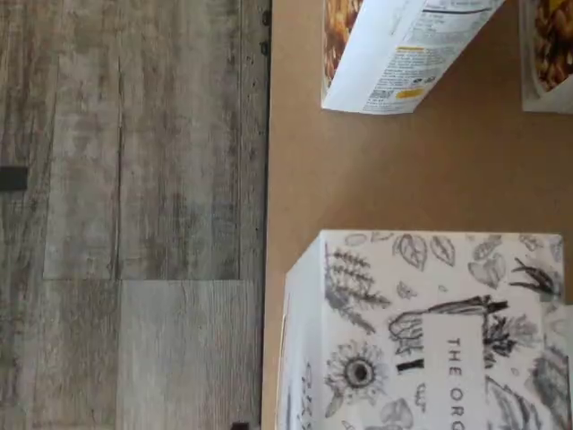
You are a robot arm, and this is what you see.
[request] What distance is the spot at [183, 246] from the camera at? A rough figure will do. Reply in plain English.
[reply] Roughly 39 cm.
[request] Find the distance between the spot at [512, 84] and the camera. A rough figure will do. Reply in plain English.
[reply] Roughly 35 cm.
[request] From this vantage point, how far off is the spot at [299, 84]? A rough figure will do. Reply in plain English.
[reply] I'd estimate 34 cm.
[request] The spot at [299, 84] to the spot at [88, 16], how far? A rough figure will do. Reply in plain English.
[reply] My estimate is 19 cm.
